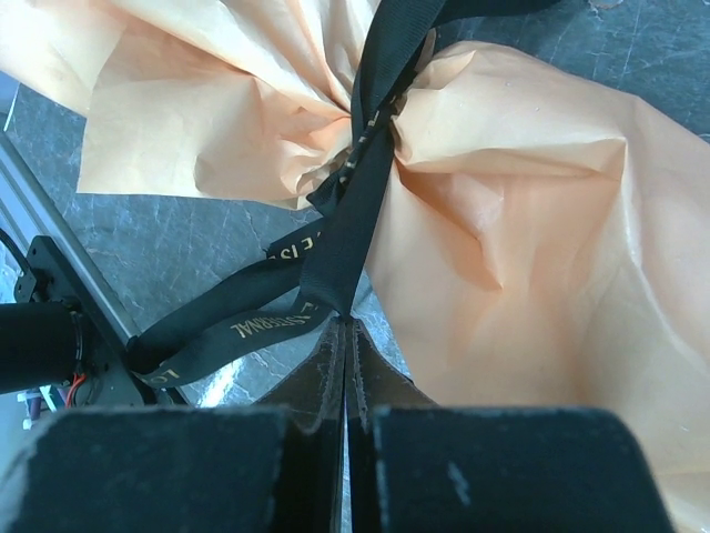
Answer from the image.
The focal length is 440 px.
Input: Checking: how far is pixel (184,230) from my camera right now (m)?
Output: 0.285 m
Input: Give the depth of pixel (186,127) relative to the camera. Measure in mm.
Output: 165 mm
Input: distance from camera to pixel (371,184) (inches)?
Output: 5.9 in
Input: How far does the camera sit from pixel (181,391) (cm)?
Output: 28.3 cm
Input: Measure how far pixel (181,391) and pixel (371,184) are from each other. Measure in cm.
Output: 20.9 cm
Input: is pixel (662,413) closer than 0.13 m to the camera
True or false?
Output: true
